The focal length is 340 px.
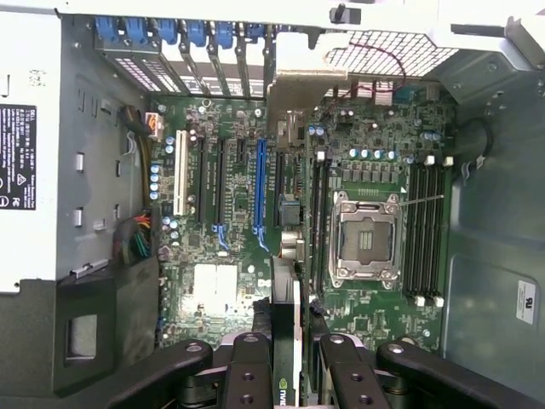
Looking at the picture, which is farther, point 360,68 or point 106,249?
point 360,68

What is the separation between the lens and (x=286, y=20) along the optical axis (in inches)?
7.91

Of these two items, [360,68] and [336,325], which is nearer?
[360,68]

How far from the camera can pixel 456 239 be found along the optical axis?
34.8 cm

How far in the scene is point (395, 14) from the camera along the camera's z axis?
20.2cm

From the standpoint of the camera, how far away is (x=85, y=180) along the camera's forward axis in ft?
0.784

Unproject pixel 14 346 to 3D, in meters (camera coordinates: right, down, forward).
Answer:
(-0.161, 0.086, 0.207)

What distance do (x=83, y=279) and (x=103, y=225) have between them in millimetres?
57

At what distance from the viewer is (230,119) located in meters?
0.350

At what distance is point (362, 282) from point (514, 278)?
138 millimetres

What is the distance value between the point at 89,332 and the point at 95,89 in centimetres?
17.4

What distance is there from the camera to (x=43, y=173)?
0.205 meters

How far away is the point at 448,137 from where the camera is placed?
356mm

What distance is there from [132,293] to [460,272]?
1.026 ft

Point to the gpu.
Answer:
[287, 299]

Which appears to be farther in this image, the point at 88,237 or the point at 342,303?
the point at 342,303

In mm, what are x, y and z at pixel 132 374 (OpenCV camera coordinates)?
(-36, 43, 86)

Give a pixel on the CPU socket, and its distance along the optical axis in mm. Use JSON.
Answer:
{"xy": [366, 239], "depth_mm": 356}

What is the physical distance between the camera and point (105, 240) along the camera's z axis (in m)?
0.273
